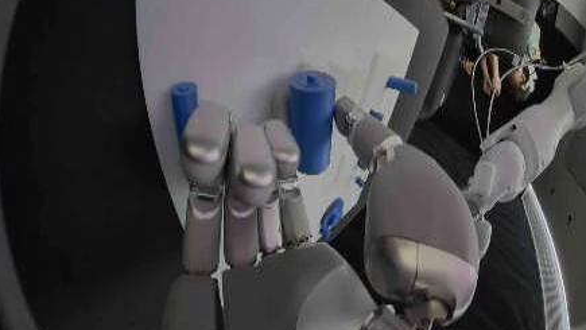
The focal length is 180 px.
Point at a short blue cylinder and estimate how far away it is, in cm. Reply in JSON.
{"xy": [311, 94], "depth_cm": 12.8}
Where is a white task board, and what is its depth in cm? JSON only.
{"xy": [233, 12], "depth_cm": 9.4}
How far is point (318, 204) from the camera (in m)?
0.30
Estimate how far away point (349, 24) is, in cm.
16.8
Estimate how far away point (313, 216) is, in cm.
31.0
